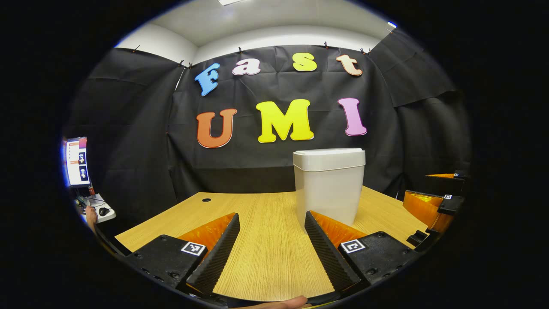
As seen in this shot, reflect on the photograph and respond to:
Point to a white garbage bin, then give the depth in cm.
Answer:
(329, 186), 31.0 cm

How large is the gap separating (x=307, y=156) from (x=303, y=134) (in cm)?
55.2

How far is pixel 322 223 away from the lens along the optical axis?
116mm

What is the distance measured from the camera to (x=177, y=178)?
0.833 meters

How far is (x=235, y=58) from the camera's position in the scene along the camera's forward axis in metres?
0.823

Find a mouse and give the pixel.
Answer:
(103, 211)

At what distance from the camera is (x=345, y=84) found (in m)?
0.778

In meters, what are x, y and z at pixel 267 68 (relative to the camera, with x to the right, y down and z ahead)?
(-0.035, -0.775, 0.833)

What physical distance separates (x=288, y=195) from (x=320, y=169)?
0.455 meters

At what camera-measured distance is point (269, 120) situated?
0.824 meters

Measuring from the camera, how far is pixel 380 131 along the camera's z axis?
693 mm

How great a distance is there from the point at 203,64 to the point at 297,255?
4.903 ft

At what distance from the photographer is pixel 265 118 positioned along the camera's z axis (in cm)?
82.4

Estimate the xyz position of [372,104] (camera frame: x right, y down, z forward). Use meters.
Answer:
(0.700, -0.425, 0.702)

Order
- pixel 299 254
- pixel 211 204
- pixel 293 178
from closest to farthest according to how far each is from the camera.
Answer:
pixel 299 254 → pixel 211 204 → pixel 293 178

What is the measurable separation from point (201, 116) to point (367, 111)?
1.158 metres

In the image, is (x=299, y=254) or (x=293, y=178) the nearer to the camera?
(x=299, y=254)

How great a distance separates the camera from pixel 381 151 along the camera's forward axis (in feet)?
2.276

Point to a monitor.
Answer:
(77, 162)

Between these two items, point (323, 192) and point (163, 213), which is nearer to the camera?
point (323, 192)

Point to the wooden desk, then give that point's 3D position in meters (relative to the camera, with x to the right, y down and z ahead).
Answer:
[266, 240], at (-0.018, 0.270, 0.329)
